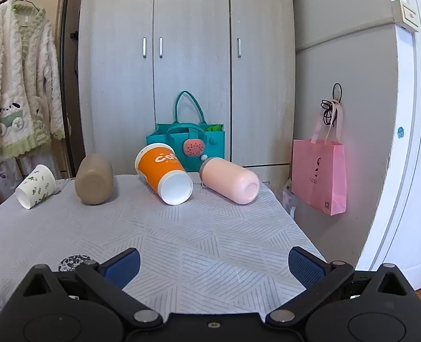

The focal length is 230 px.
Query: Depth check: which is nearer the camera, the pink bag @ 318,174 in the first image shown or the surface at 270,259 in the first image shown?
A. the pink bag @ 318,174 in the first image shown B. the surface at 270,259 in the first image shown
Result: B. the surface at 270,259 in the first image shown
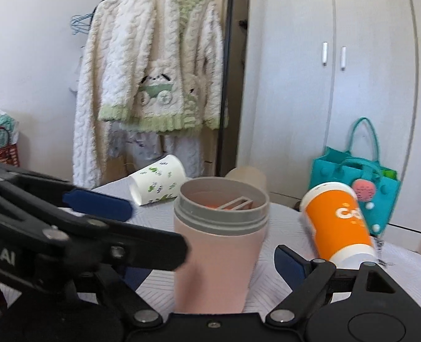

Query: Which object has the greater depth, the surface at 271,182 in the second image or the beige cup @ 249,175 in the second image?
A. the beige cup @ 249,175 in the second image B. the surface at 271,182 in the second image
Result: B. the surface at 271,182 in the second image
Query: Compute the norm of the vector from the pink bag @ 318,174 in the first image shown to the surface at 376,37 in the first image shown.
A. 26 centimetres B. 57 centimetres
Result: B. 57 centimetres
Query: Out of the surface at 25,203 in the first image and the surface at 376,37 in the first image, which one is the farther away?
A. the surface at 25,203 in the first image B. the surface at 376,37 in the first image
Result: B. the surface at 376,37 in the first image
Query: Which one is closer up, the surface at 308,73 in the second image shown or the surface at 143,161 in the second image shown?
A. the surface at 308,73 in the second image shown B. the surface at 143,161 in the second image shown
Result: A. the surface at 308,73 in the second image shown
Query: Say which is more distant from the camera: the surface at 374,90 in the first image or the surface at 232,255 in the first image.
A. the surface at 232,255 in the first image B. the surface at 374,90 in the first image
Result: B. the surface at 374,90 in the first image
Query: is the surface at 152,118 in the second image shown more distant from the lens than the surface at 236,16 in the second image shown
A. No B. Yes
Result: A. No
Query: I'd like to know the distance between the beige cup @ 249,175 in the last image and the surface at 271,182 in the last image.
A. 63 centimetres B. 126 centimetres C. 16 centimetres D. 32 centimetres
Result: A. 63 centimetres
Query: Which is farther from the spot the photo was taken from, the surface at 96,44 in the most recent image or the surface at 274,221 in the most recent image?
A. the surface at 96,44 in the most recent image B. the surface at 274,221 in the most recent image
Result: A. the surface at 96,44 in the most recent image
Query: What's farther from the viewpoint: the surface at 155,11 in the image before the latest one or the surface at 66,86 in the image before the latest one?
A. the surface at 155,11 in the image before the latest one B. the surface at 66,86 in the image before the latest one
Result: B. the surface at 66,86 in the image before the latest one
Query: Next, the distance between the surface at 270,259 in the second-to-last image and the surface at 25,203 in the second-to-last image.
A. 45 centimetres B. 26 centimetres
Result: A. 45 centimetres
